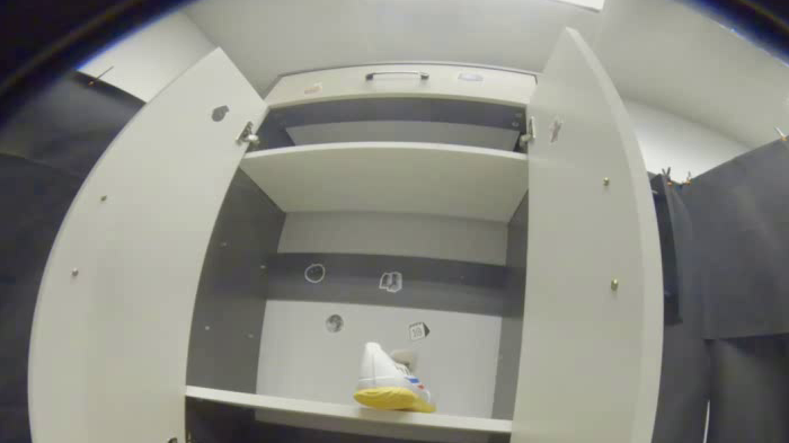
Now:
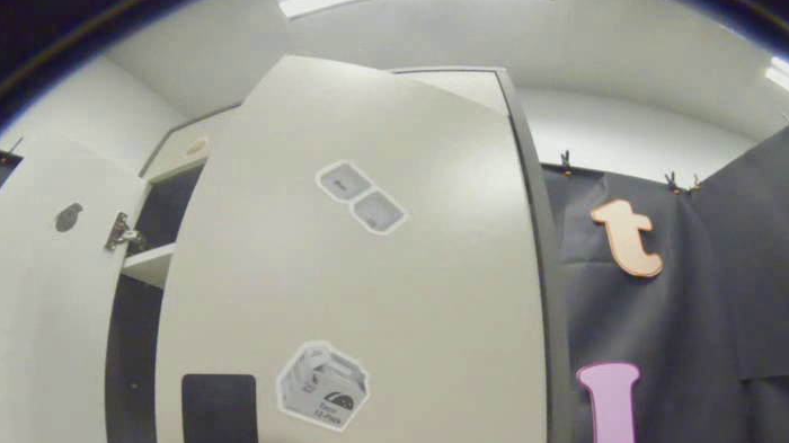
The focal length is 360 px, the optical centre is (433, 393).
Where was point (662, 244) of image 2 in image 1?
hidden
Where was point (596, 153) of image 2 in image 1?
hidden
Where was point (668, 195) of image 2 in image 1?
[663, 186]
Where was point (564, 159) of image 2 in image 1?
hidden
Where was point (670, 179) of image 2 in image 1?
[665, 173]
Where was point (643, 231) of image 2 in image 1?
hidden
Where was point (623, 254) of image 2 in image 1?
hidden
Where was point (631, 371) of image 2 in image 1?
hidden
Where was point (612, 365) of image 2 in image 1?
hidden
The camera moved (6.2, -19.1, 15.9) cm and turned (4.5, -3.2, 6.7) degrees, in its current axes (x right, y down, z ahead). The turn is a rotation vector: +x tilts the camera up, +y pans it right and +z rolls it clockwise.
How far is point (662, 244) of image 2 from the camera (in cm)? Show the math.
Same point in image 1: hidden, so can't triangulate
Depth by eye ≈ 81.2 cm
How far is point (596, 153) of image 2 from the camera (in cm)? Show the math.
Same point in image 1: hidden, so can't triangulate
Depth by eye ≈ 86.3 cm
